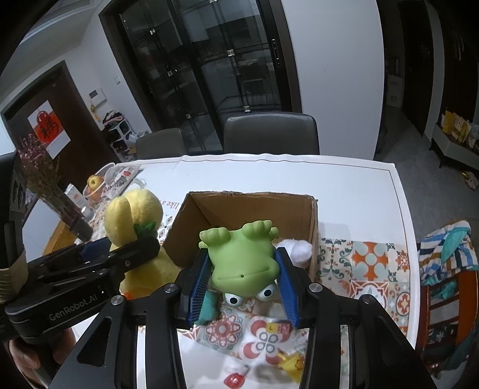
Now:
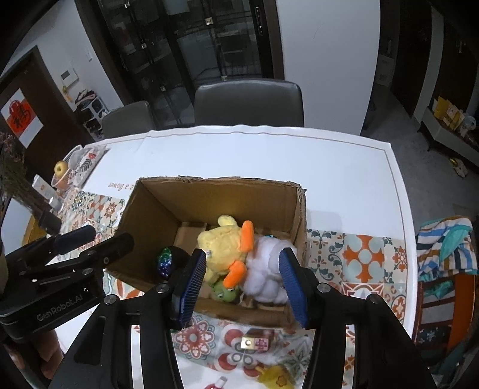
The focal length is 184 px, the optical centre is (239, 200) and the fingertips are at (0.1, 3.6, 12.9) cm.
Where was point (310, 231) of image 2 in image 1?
[324, 240]
